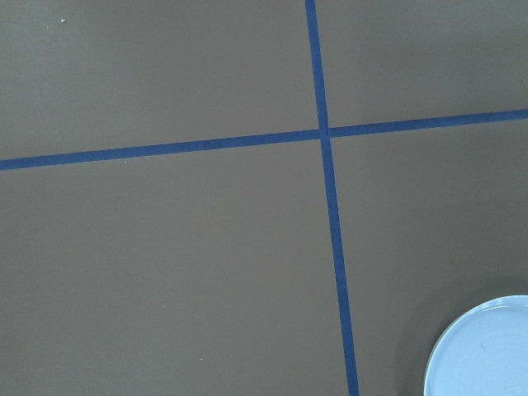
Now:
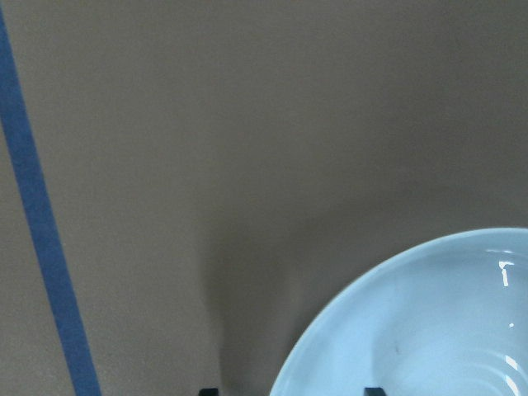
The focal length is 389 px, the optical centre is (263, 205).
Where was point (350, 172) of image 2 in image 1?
[463, 266]
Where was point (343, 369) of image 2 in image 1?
[457, 353]
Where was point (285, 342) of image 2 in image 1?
[430, 338]
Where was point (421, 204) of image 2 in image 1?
[493, 283]
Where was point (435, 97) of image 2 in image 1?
[500, 239]
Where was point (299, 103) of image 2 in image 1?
[443, 237]
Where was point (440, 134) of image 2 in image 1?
[502, 254]
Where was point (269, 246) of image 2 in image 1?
[427, 295]
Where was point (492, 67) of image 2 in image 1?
[525, 228]
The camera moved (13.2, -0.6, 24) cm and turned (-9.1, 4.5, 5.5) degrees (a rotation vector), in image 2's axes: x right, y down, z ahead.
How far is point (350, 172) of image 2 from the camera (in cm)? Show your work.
In image 1: (463, 266)
Lens distortion: small
With the camera's turn undone = (463, 266) rotated by (9.1, -4.5, -5.5) degrees = (426, 186)
Disparity in x = 426 − 350 = 76 px
Pixels from centre = 426 − 263 = 163 px
Depth = (focal length × move right − pixels from centre × move ahead) ÷ disparity = (389 × 13.2 − 163 × 24) ÷ 76 = (5134.8 − 3912) ÷ 76 = 1222.8 ÷ 76 = 16.1 cm
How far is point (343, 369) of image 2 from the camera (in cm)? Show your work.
In image 1: (457, 353)
Lens distortion: small
With the camera's turn undone = (457, 353) rotated by (9.1, -4.5, -5.5) degrees = (422, 266)
Disparity in y = 266 − 369 = -103 px
Pixels from centre = 266 − 205 = 61 px
Depth = (focal length × move down − pixels from centre × move ahead) ÷ disparity = (389 × (-0.6) − 61 × 24) ÷ (-103) = (-233.4 − 1464) ÷ (-103) = -1697.4 ÷ (-103) = 16.5 cm
